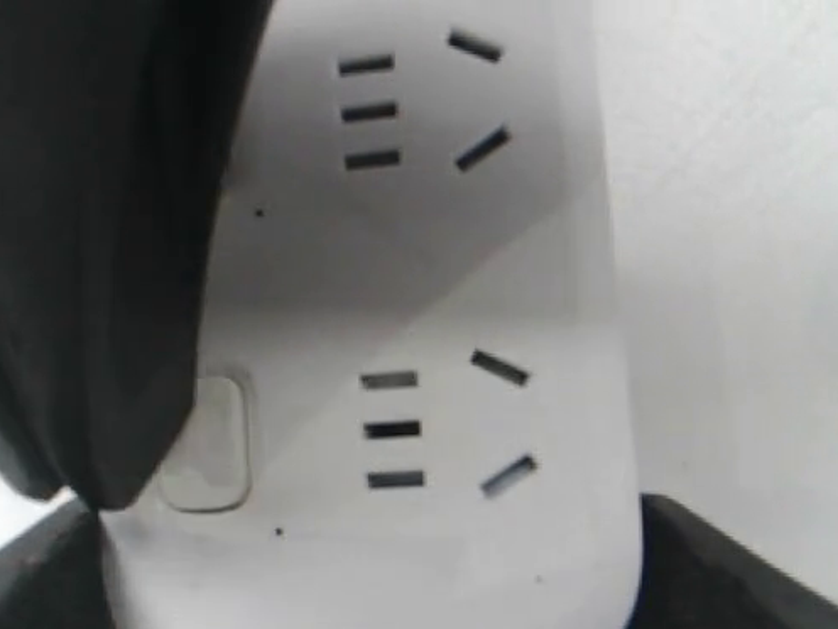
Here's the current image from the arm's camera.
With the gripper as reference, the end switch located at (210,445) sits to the left.
